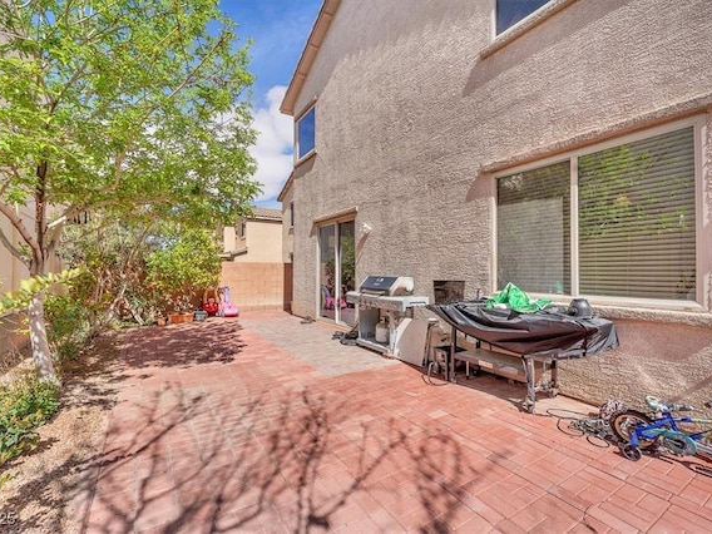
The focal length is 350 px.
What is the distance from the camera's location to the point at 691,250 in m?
3.97

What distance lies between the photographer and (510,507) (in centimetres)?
280

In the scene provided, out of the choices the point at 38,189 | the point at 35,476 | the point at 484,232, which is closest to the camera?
the point at 35,476

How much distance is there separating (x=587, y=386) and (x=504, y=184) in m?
3.23

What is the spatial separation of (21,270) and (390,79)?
9392mm

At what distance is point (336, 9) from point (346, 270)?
25.9ft

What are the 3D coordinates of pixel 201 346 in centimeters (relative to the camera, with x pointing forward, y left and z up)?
(807, 364, -186)

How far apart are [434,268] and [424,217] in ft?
3.59

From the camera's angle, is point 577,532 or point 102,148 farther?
point 102,148

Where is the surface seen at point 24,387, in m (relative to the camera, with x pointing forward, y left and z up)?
(4.42, 4.32, -1.57)

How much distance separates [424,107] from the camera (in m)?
7.27

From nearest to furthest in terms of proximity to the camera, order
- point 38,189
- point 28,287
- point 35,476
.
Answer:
point 28,287, point 35,476, point 38,189

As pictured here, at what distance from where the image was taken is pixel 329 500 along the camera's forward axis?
2.83 m

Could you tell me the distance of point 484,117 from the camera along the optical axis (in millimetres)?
6024

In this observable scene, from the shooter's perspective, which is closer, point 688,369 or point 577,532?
point 577,532

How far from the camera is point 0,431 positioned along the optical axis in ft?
11.6

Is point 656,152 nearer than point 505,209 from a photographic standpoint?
Yes

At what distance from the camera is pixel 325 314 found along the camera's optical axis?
36.4 ft

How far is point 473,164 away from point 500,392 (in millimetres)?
3804

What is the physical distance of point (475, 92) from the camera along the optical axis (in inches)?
243

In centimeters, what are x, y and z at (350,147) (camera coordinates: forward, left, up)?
(956, 17, 329)

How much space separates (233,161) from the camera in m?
6.56

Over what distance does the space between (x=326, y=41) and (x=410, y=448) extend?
11.7 m
